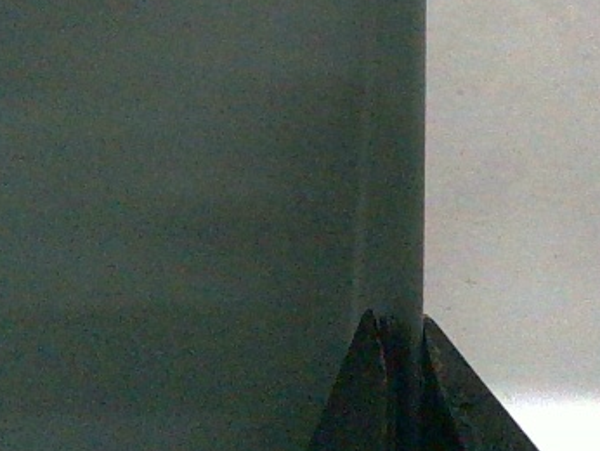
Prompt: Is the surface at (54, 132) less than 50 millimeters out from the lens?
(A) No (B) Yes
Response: A

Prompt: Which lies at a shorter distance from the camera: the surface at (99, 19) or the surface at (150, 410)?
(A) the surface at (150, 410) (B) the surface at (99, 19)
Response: A

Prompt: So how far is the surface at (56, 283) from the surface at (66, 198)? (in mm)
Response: 16 millimeters

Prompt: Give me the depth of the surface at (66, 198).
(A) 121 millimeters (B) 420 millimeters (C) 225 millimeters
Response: A

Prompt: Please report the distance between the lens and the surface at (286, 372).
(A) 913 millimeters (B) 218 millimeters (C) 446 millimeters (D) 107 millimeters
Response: D

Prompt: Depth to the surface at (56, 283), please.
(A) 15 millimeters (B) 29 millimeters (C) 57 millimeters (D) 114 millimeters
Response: D

